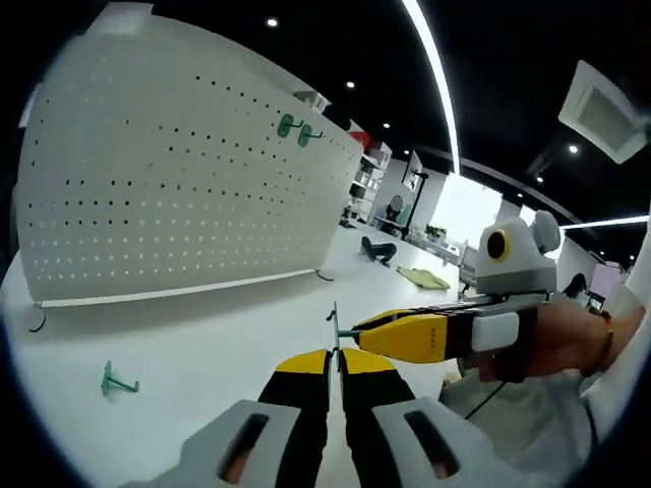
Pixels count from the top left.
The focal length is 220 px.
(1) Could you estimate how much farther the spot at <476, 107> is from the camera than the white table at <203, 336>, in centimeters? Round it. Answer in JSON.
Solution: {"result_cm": 186}
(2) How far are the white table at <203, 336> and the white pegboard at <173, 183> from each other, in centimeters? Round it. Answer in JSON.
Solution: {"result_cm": 22}
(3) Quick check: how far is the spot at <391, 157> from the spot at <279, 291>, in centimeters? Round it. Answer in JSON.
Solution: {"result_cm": 585}
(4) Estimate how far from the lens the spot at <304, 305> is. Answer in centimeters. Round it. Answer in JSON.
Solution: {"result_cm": 43}
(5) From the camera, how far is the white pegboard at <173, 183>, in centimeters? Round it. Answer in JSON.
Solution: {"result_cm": 23}
